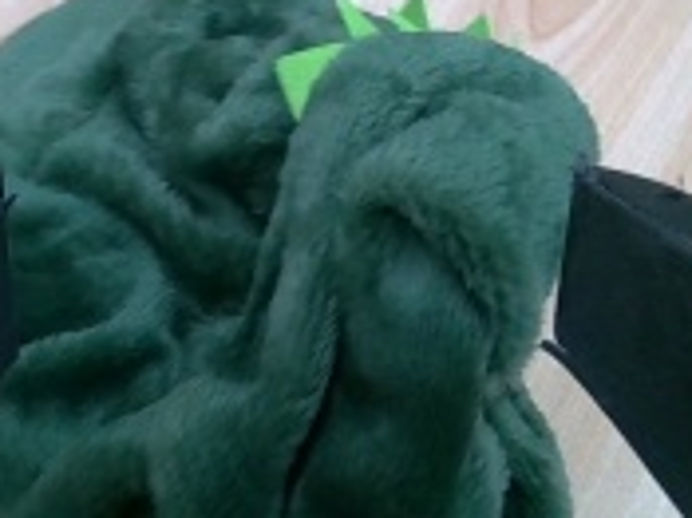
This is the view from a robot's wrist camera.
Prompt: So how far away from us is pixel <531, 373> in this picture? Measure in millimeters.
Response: Approx. 215 mm.

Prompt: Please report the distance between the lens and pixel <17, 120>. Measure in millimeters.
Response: Approx. 168 mm.

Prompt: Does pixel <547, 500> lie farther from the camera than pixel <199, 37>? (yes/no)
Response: No.

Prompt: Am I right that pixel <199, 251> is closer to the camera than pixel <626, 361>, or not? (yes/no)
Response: No.

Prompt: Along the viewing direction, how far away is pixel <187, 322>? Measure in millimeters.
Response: Approx. 154 mm.

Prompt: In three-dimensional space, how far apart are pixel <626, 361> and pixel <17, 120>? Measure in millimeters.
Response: Approx. 126 mm.

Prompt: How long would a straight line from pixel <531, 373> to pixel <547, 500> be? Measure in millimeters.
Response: Approx. 77 mm.

